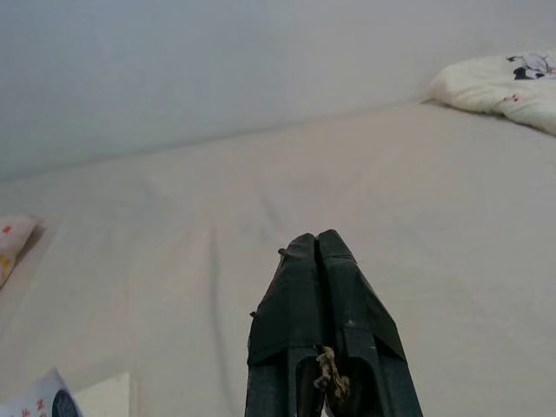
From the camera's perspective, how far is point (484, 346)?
0.989 ft

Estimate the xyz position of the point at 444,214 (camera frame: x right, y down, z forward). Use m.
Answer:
(0.225, 0.013, 0.479)

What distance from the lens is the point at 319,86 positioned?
883mm

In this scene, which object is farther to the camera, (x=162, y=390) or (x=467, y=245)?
(x=467, y=245)

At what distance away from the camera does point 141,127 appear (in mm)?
858

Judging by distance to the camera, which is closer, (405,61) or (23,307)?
(23,307)

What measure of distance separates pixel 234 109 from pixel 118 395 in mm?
701

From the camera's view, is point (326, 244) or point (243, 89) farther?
point (243, 89)

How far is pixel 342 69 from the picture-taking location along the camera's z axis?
0.874 meters

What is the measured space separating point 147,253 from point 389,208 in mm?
354

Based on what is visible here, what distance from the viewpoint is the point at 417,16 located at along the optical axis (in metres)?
0.854

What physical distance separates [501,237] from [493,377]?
197 mm

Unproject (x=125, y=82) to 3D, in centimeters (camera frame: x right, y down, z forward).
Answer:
(-35.9, -28.5, 81.8)

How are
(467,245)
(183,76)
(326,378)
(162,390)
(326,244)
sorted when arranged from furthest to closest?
(183,76) > (467,245) > (162,390) > (326,244) > (326,378)

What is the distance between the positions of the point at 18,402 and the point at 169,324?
0.134m

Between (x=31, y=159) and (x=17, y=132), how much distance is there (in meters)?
0.067

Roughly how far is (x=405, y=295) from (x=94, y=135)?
31.56 inches

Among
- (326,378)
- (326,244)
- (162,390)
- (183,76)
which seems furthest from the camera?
(183,76)

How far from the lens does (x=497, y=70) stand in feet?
2.743

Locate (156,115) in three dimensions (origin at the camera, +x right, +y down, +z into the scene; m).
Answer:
(-0.298, -0.215, 0.853)

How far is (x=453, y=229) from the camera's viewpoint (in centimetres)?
44.6

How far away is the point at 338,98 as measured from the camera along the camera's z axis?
0.903 m

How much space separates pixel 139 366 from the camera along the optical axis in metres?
0.331
